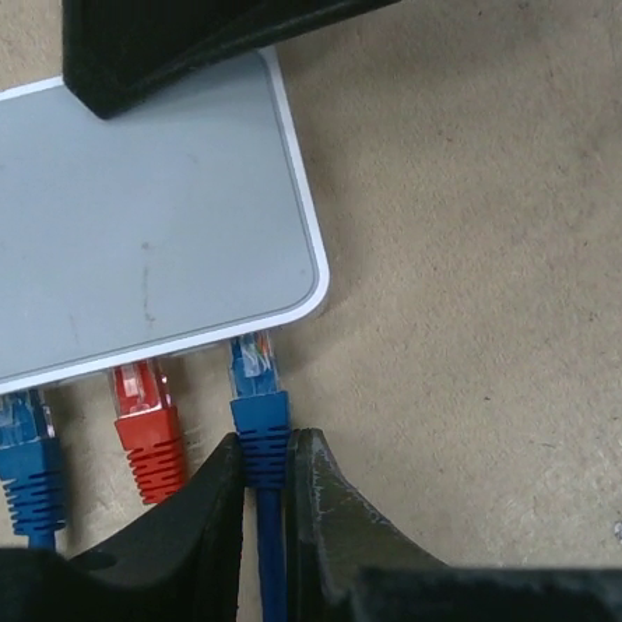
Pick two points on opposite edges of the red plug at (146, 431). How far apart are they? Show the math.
True span ~ 1.4 cm
Endpoints: (120, 441), (178, 421)
Span in pixels = sqrt((178 - 120)**2 + (441 - 421)**2) = 61 px
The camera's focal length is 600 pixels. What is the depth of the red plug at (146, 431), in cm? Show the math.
Depth = focal length * true span / span in pixels = 600 * 1.4 / 61 = 13.8 cm
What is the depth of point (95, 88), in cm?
12.7
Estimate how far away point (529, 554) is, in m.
0.150
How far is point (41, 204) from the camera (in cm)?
13.3
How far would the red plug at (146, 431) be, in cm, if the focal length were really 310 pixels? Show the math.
Depth = focal length * true span / span in pixels = 310 * 1.4 / 61 = 7.1 cm
